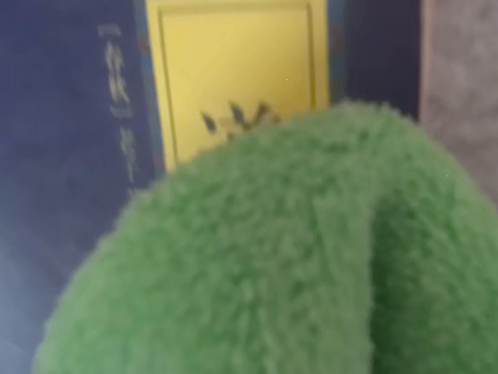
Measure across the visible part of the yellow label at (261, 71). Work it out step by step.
True size ≈ 3.2 cm
Edge pixels: (155, 83), (327, 65)
Apparent size = √((327 − 155)² + (83 − 65)²) = 173 px
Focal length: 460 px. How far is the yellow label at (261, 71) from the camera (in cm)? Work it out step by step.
Distance = focal length × true size / apparent size = 460 × 3.2 / 173 = 8.5 cm
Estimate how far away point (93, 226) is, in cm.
10.4
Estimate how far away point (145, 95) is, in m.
0.089
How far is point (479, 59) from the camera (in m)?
0.072
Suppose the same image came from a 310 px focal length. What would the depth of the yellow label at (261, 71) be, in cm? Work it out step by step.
Distance = focal length × true size / apparent size = 310 × 3.2 / 173 = 5.7 cm
